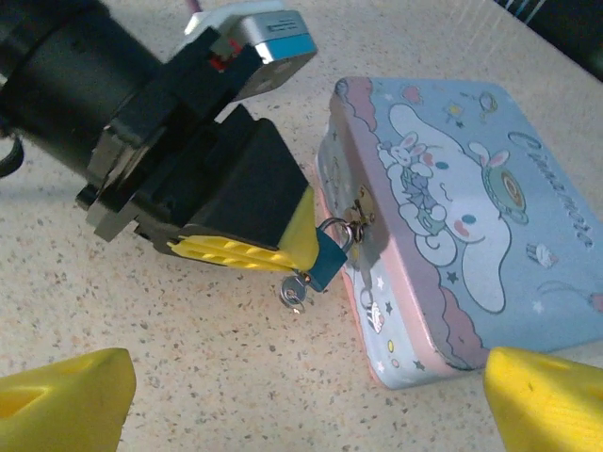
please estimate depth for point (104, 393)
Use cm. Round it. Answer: 8 cm
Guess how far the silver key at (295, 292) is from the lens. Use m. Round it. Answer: 0.18 m
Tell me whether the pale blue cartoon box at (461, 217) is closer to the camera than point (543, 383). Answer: no
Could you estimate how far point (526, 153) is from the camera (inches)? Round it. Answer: 9 in
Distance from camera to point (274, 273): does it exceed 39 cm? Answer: no
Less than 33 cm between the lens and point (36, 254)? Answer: yes
